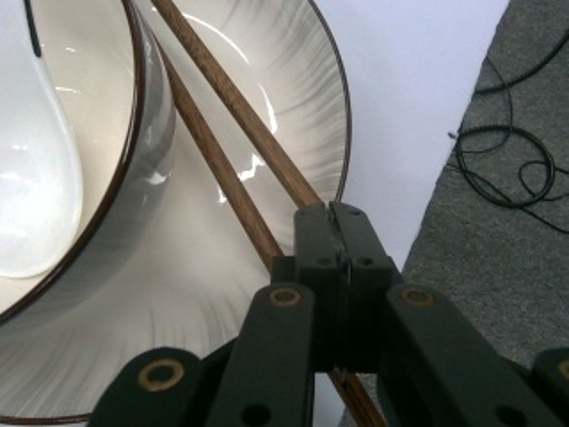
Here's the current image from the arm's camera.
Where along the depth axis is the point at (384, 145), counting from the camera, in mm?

158 mm, roughly.

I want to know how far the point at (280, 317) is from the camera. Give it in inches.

I'd estimate 2.6 in.

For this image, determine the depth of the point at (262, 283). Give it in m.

Roughly 0.132 m.

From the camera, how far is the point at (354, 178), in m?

That's 0.156 m.

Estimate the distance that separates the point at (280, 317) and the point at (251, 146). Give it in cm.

Estimated: 9.3 cm.

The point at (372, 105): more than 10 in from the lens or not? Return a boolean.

False

